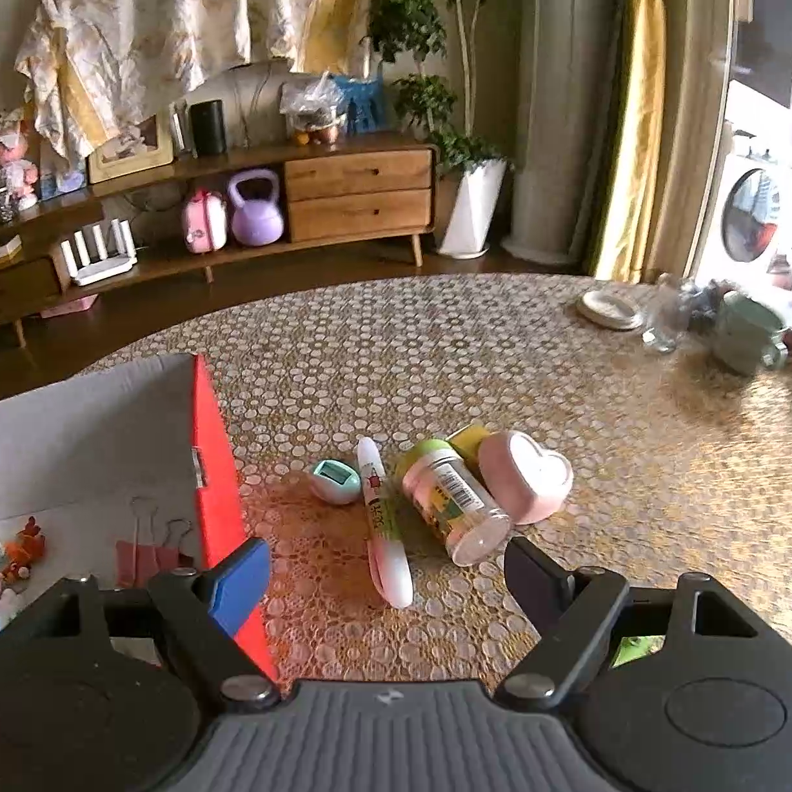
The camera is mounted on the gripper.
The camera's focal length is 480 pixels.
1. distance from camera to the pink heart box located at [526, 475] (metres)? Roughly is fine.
roughly 0.30 metres
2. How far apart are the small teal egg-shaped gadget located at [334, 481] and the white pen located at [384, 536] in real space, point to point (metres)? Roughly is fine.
roughly 0.06 metres
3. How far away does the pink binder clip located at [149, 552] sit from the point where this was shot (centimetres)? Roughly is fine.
roughly 27 centimetres
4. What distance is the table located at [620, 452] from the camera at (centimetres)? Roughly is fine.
roughly 37 centimetres
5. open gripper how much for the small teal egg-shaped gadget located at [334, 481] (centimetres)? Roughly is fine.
roughly 4 centimetres
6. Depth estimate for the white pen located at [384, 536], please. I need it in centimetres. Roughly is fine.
roughly 30 centimetres
